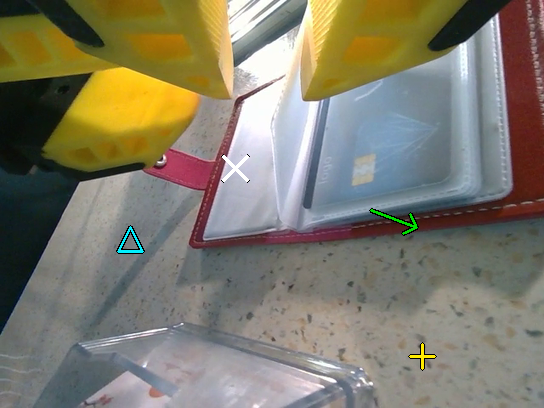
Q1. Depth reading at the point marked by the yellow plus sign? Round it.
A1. The point marked by the yellow plus sign sits 8 cm from the camera.

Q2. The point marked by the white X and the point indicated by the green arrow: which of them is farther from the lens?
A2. In terms of distance to the camera, between the point marked by the white X and the point indicated by the green arrow the larger belongs to the point marked by the white X.

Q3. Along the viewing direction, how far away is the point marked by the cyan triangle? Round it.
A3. The camera depth at the point marked by the cyan triangle is 27 cm.

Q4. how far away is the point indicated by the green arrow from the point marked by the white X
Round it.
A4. The point marked by the white X and the point indicated by the green arrow sit about 11 cm from each other.

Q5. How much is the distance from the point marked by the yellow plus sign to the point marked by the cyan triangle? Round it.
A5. Measured in 3D, the distance from the point marked by the yellow plus sign to the point marked by the cyan triangle is 24 cm.

